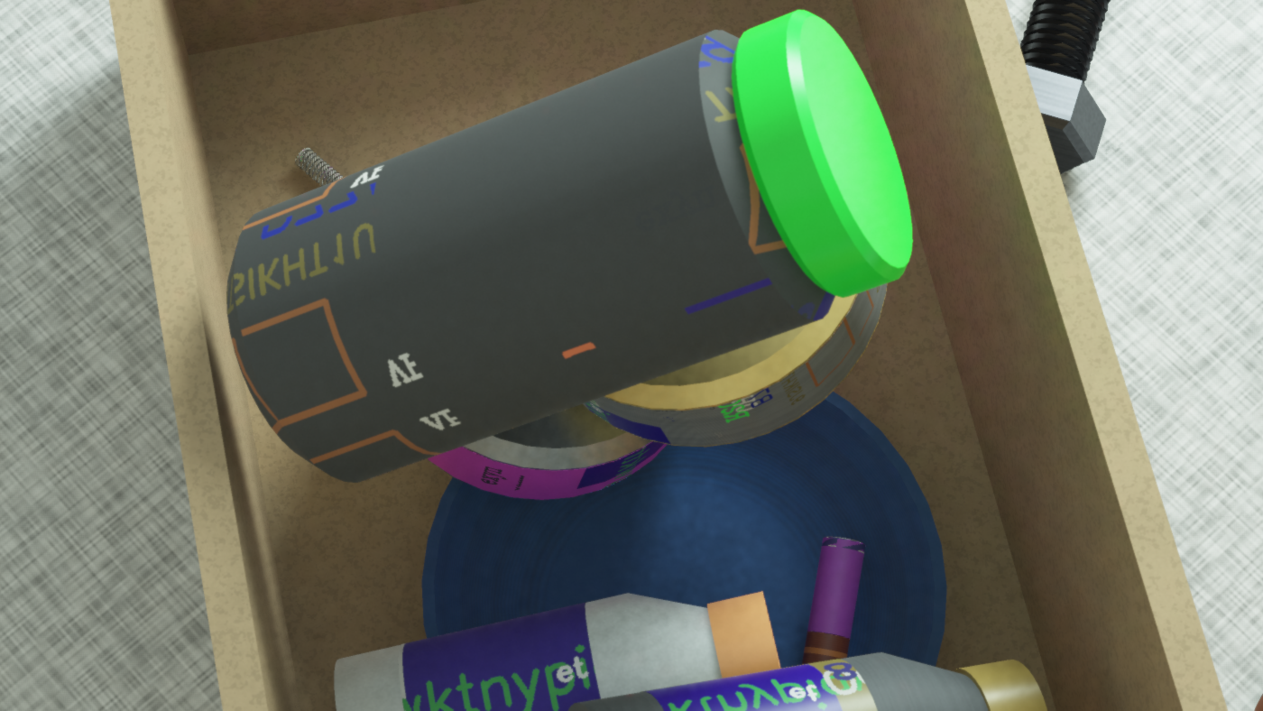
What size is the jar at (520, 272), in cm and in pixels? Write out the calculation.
Real size ≈ 14.4 cm
Opposite edges: (245, 382), (885, 127)
Size in the image = √((885 − 245)² + (382 − 127)²) = 689 px
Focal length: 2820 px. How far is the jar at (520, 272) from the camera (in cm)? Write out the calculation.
Depth = focal length × real size ÷ size in the image = 2820 × 14.4 ÷ 689 = 58.9 cm
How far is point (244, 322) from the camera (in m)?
0.588
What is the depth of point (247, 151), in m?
0.760
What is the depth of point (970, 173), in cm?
67.3
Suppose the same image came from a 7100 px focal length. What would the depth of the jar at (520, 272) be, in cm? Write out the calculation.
Depth = focal length × real size ÷ size in the image = 7100 × 14.4 ÷ 689 = 148.4 cm
